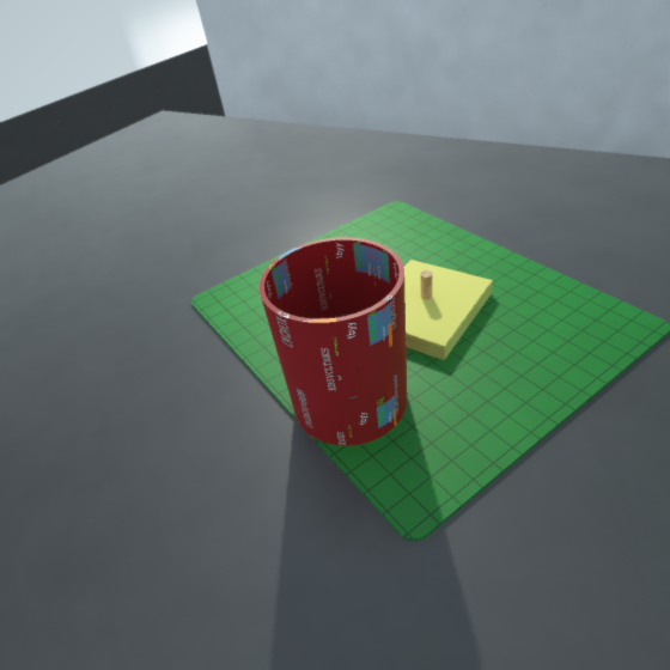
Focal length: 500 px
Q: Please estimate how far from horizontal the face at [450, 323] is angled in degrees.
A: 1°.
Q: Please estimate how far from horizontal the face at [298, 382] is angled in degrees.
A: 89°.
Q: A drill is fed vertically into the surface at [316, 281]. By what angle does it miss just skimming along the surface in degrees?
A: 1°.
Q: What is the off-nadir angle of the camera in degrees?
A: 49°.
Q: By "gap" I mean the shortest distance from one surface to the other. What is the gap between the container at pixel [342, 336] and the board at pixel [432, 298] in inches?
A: 1 in.
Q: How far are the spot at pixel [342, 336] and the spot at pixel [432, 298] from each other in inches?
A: 6 in.
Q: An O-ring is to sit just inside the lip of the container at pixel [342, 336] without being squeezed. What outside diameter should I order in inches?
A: 3 in.
